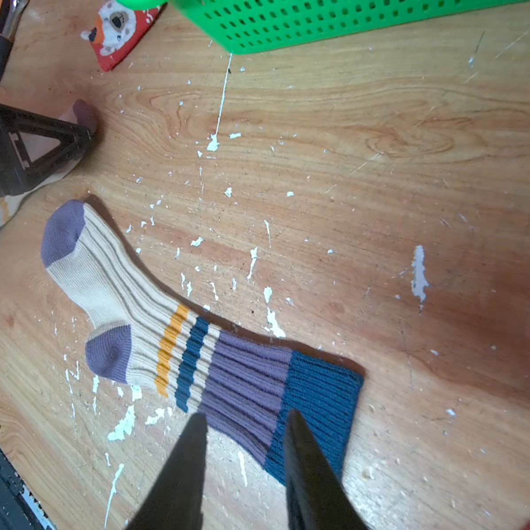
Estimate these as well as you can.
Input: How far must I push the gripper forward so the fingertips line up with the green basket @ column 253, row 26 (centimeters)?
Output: 18.1
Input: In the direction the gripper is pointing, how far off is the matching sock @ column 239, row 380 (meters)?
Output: 0.082
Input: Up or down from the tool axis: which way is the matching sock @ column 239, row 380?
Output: down
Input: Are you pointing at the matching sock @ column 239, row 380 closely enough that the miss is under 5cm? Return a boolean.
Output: false
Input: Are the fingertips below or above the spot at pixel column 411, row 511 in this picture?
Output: above
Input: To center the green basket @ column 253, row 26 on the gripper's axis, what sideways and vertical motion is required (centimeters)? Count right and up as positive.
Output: (0.3, 12.9)
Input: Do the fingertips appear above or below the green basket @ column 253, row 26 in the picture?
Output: below
